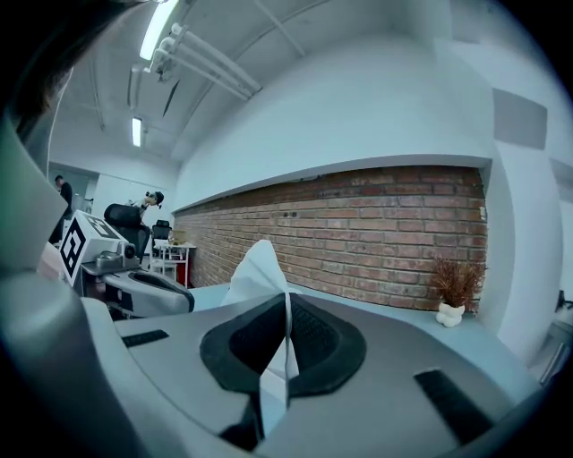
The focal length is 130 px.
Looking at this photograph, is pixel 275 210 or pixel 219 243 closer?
pixel 275 210

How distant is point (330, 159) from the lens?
25.28 inches

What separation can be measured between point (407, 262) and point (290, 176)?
0.805 m

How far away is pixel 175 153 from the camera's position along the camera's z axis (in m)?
3.239

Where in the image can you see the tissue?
(260, 266)

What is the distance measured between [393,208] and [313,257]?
498mm

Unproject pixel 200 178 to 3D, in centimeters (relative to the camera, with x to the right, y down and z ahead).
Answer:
(-137.9, -77.8, 185.8)

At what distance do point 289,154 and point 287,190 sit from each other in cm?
25.4

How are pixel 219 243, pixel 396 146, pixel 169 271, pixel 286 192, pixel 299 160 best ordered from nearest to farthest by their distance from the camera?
pixel 396 146 → pixel 299 160 → pixel 286 192 → pixel 219 243 → pixel 169 271

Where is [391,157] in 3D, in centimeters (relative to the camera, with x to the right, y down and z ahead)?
(46.4, -31.4, 48.3)

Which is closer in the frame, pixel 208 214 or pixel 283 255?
pixel 283 255

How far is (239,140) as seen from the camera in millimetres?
1276

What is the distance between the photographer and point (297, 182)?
3.003ft

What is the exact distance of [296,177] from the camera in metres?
0.840

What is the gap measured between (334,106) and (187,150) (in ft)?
14.399

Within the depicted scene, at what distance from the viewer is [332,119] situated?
2.170 ft

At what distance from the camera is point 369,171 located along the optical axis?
644 millimetres

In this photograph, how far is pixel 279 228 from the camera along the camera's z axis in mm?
955
